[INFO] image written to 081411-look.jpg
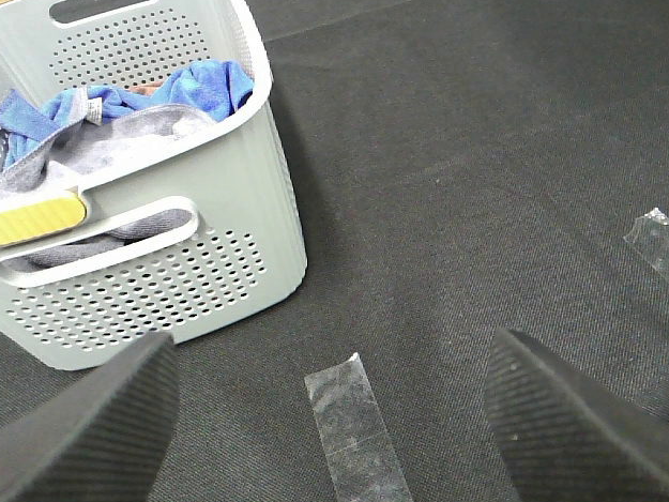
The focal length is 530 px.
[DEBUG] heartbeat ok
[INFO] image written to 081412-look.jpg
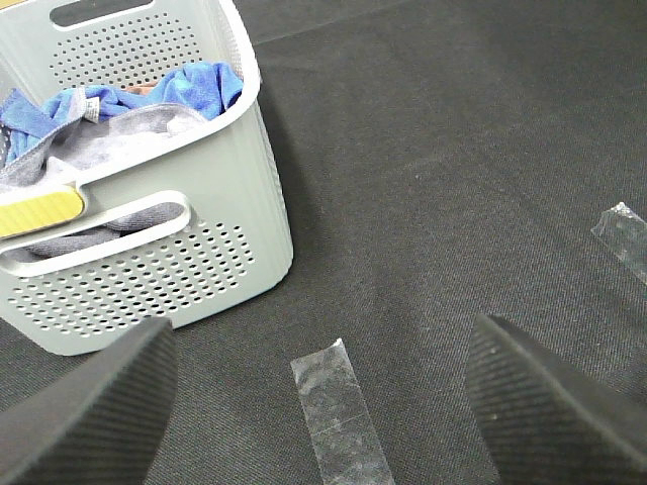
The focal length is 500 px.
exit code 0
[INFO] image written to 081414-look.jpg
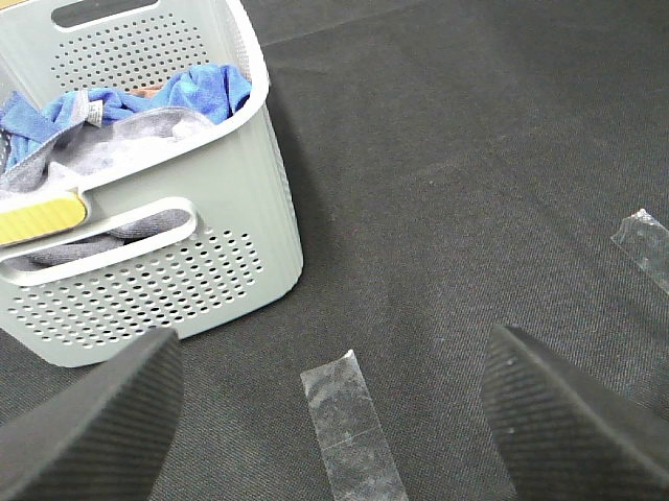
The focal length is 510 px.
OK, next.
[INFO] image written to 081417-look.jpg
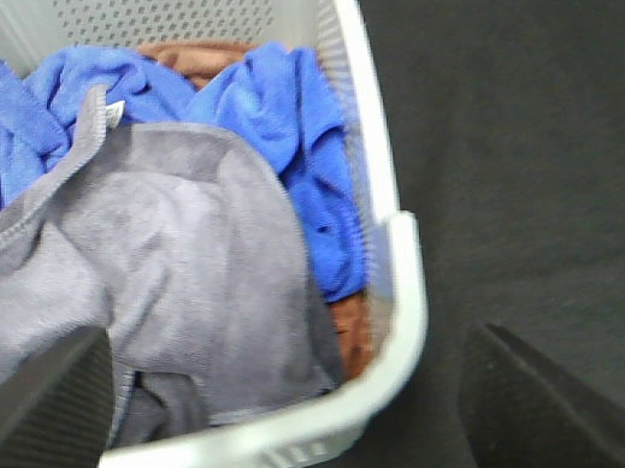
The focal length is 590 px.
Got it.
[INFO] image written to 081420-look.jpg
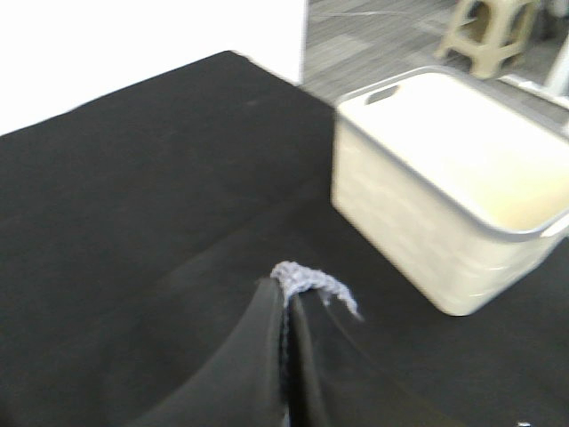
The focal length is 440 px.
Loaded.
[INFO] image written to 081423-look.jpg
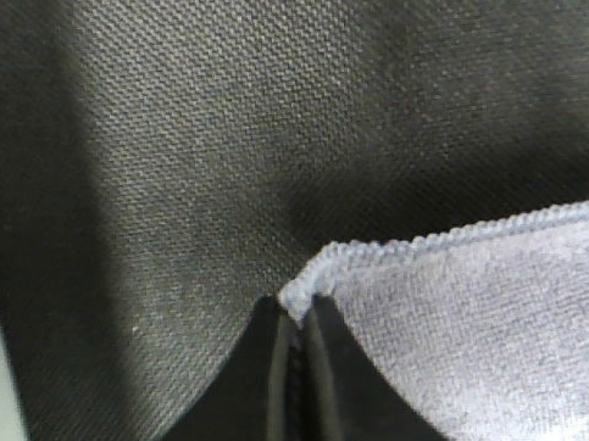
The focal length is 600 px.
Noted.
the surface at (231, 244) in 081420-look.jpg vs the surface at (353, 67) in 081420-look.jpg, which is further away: The surface at (353, 67) in 081420-look.jpg.
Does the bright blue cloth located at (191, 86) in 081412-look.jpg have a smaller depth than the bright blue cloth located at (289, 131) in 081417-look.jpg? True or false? False.
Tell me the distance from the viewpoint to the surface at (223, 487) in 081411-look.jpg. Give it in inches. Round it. 14 inches.
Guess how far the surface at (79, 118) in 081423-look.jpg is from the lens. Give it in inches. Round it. 6 inches.
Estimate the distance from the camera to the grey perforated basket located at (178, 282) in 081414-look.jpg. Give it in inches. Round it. 15 inches.
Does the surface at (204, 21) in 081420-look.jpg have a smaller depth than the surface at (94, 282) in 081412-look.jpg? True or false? False.
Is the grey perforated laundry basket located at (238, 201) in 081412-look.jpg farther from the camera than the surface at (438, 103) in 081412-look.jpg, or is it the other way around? The surface at (438, 103) in 081412-look.jpg.
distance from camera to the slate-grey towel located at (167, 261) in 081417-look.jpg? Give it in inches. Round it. 13 inches.
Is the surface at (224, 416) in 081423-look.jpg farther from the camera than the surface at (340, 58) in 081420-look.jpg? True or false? False.
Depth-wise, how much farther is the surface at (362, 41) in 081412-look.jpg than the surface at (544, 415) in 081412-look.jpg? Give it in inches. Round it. 24 inches.
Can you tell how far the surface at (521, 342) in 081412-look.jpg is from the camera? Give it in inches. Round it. 4 inches.
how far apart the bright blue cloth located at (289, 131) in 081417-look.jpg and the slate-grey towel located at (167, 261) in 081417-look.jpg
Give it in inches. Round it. 5 inches.
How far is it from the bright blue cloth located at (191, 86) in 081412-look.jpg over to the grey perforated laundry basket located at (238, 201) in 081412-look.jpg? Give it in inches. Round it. 8 inches.
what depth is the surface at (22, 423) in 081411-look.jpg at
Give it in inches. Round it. 3 inches.
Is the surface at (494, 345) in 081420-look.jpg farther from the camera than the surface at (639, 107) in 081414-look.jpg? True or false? True.
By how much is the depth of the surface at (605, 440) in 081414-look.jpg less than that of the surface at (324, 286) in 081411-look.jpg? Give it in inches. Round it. 15 inches.
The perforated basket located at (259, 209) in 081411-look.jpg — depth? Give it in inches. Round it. 14 inches.
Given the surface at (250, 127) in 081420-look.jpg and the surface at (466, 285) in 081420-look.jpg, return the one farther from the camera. The surface at (250, 127) in 081420-look.jpg.
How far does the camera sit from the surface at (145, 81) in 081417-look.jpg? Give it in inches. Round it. 17 inches.
